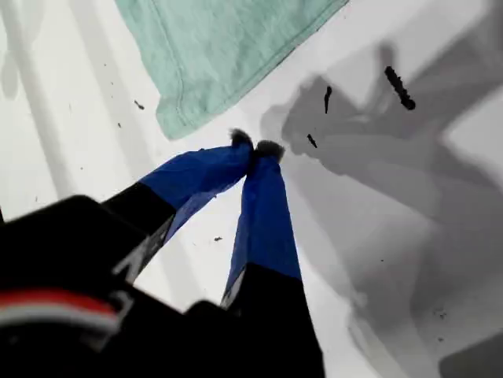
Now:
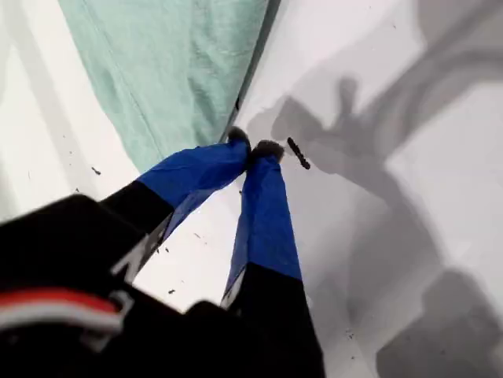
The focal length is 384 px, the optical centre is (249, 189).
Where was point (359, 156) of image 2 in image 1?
[475, 89]
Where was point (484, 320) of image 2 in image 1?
out of view
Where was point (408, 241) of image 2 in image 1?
out of view
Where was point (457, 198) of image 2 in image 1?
out of view
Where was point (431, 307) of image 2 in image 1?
out of view
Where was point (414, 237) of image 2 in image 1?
out of view
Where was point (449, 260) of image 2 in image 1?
out of view
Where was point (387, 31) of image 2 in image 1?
out of view
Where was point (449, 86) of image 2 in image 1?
out of view
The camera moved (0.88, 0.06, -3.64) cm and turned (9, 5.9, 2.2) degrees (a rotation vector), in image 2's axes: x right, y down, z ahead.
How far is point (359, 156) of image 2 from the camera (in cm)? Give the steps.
In image 1: (475, 89)
Lens distortion: small
With the camera's turn undone = (475, 89) rotated by (-9, -5.9, -2.2) degrees = (417, 148)
Disparity in x = 417 - 359 = 58 px
Pixels from centre = 417 - 249 = 168 px
Depth = (focal length · move right - pixels from centre · move ahead) / disparity = (384 · 0.88 - 168 · (-3.64)) / 58 = (337.92 - (-611.52)) / 58 = 949.44 / 58 = 16.4 cm
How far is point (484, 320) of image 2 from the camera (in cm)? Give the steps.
In image 1: out of view, so can't triangulate
Estimated depth ≈ 15.2 cm
